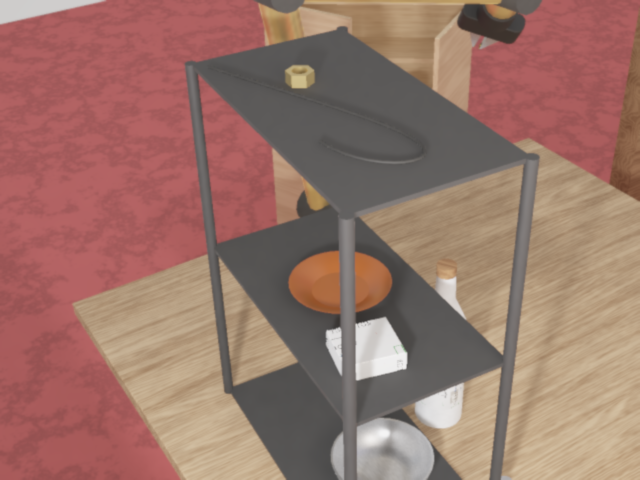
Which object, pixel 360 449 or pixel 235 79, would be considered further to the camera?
pixel 360 449

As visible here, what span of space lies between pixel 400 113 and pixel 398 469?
594 mm

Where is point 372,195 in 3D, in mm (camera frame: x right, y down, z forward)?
(54, -46, 962)

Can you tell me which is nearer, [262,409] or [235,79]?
[235,79]

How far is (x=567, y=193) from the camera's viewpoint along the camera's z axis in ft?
6.820

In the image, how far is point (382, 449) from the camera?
4.779ft

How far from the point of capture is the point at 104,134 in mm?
4236

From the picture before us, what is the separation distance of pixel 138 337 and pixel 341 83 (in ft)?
2.449

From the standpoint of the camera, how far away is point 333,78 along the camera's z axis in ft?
3.926

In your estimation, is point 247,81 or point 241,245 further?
point 241,245

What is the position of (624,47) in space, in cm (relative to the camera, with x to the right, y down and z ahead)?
(159.1, -100.6, 486.0)

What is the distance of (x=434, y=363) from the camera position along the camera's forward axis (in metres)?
1.187

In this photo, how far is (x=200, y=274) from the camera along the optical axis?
1870 mm

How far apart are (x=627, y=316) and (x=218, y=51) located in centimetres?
362.3

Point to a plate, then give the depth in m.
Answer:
[324,282], 1.327 m

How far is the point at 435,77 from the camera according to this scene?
2.642 m

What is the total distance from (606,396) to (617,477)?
175 mm

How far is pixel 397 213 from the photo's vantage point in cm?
203.2
